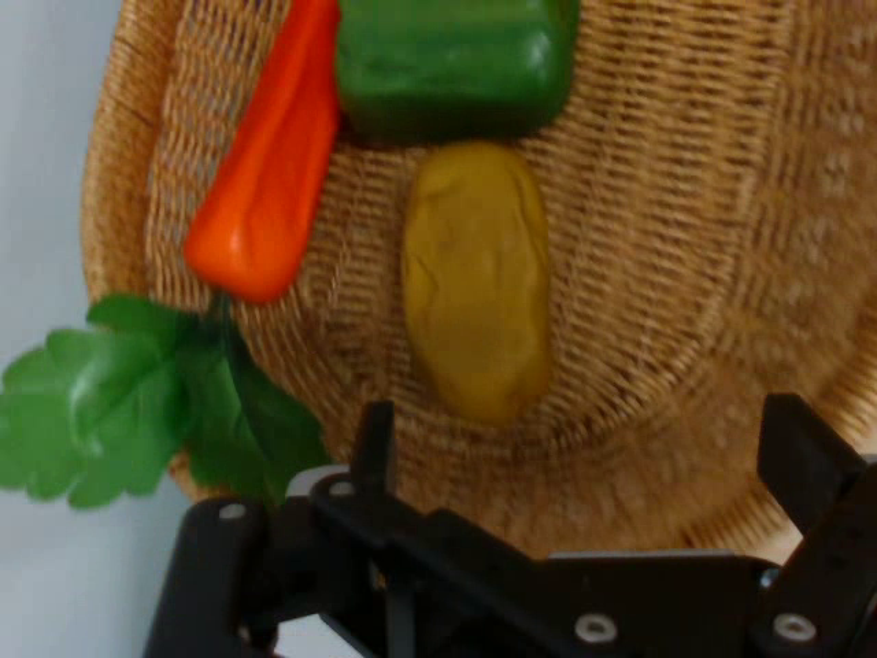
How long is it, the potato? 9.1 cm
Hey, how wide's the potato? 4.7 cm
